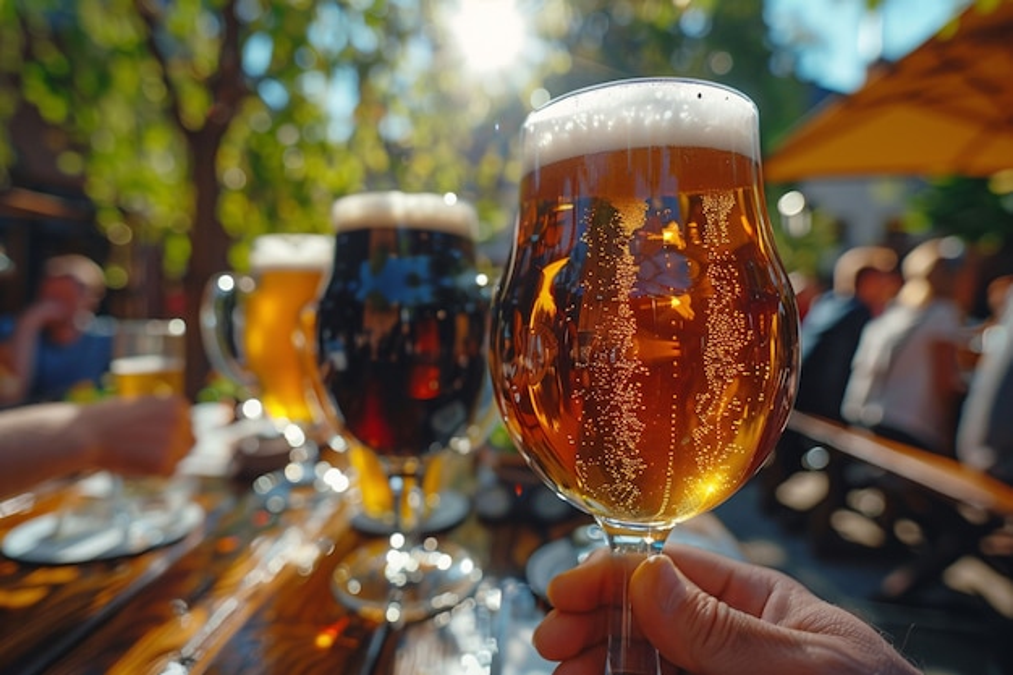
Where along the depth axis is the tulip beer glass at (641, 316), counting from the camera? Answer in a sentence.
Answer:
The image puts the tulip beer glass at (641, 316) at a depth of 0.229 m.
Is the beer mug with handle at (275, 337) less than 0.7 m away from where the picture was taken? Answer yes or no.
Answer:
yes
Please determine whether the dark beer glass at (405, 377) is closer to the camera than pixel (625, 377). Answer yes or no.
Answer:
no
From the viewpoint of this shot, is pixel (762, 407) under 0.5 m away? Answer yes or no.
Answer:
yes
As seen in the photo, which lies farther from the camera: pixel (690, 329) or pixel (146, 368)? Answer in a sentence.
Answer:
Measured from the camera, the farther of pixel (690, 329) and pixel (146, 368) is pixel (146, 368).
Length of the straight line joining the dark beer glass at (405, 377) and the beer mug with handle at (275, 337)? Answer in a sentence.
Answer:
Measured in 3D, the distance from the dark beer glass at (405, 377) to the beer mug with handle at (275, 337) is 0.168 m.
